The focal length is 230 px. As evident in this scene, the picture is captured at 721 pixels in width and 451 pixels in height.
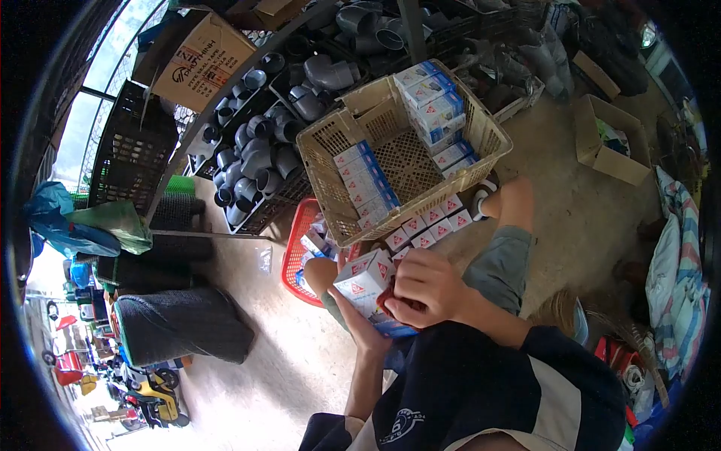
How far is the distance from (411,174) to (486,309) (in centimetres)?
55.4

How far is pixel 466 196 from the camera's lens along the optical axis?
0.93m

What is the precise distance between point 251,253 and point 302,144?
1.01m

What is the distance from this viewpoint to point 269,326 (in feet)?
4.18

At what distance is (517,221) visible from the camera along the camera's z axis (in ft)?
1.53

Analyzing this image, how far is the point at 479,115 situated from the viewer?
1.583 feet

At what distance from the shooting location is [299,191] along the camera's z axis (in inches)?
39.71

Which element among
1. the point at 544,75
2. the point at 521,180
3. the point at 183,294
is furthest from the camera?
the point at 183,294

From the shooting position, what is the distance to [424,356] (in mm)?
390

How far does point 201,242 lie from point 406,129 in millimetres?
1487

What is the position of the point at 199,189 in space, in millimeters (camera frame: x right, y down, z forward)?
(-1386, -337, 1542)

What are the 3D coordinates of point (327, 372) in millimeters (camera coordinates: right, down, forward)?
(-210, 808, 1115)

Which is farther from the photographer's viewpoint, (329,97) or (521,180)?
(329,97)

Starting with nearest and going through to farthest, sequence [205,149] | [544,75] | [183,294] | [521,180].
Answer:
1. [521,180]
2. [205,149]
3. [544,75]
4. [183,294]

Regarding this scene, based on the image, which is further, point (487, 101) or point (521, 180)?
point (487, 101)

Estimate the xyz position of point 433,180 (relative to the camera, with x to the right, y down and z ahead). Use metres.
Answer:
(0.227, -0.167, 0.734)

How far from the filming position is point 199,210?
61.09 inches

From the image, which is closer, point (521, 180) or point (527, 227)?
point (527, 227)

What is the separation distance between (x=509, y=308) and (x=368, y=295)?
38.3 centimetres

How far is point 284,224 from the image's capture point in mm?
1239

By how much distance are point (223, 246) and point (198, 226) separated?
19.08 inches

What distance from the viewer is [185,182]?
1.47m

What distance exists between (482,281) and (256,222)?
102.8 centimetres
